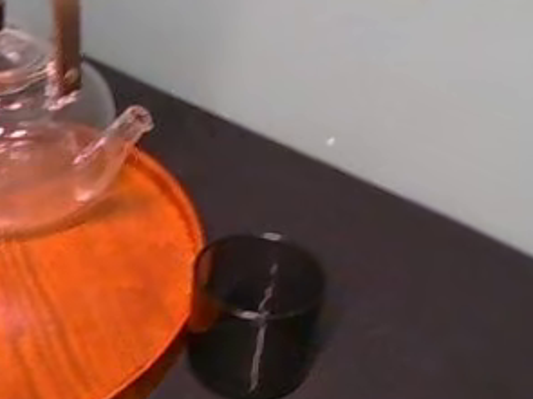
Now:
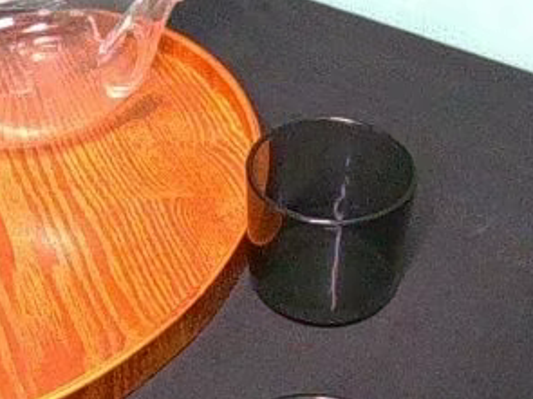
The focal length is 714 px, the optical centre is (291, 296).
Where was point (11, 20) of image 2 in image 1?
[2, 130]
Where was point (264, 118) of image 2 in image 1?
[207, 227]
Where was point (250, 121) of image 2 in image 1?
[195, 229]
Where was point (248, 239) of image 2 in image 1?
[188, 326]
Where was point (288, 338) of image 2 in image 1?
out of view
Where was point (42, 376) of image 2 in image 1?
out of view
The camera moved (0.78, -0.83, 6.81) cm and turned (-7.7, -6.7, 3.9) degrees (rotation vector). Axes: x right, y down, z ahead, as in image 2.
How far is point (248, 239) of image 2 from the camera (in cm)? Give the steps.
In image 1: (188, 326)
Lens distortion: small
Corrected for the turn = (188, 326) rotated by (7.7, 6.7, -3.9) degrees = (271, 234)
Parallax in x = 271 - 248 = 23 px
Pixels from centre = 271 - 291 = -20 px
Depth = (focal length * move right - pixels from centre * move ahead) / parallax = (714 * 0.78 - (-20) * 6.81) / 23 = (556.92 - (-136.2)) / 23 = 693.12 / 23 = 30.1 cm
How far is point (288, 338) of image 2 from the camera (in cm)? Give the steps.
In image 1: out of view, so can't triangulate
Depth ≈ 28.9 cm
